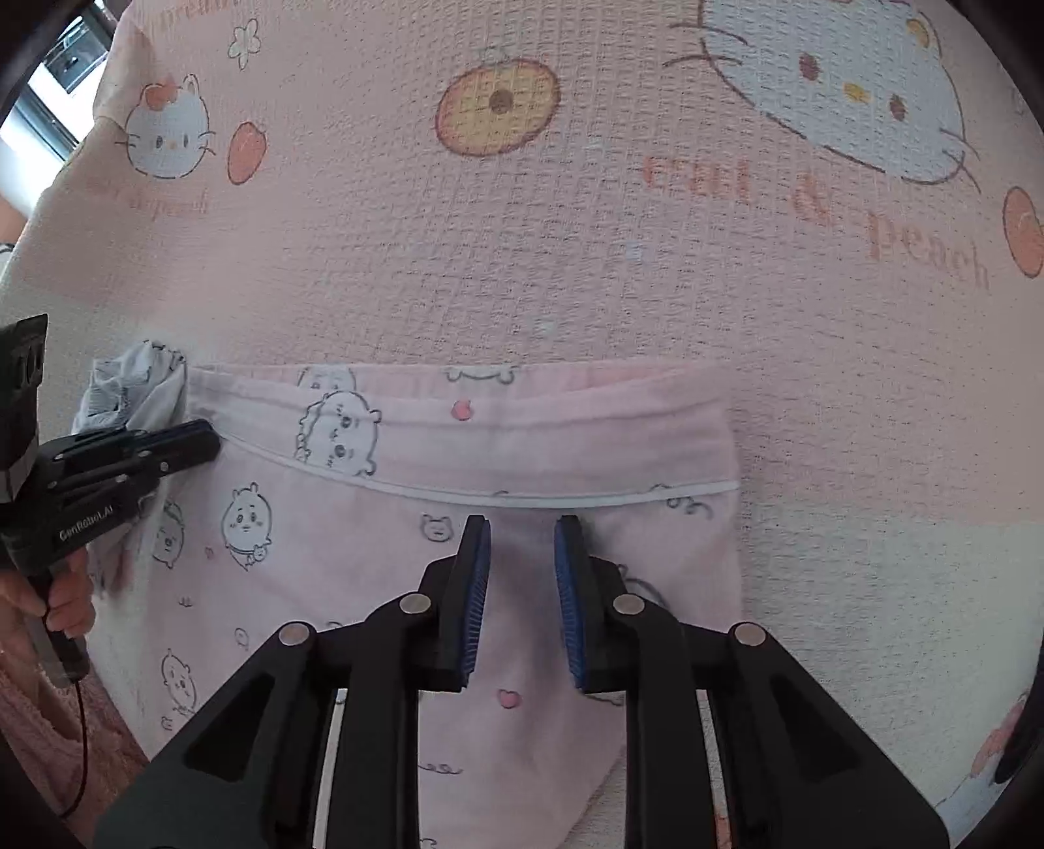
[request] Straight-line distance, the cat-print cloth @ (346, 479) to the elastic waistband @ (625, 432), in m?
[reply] around 0.105 m
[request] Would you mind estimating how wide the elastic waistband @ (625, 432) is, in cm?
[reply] around 4.8 cm
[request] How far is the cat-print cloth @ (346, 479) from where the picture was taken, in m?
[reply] around 0.147 m
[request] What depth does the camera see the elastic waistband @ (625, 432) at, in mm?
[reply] around 120 mm
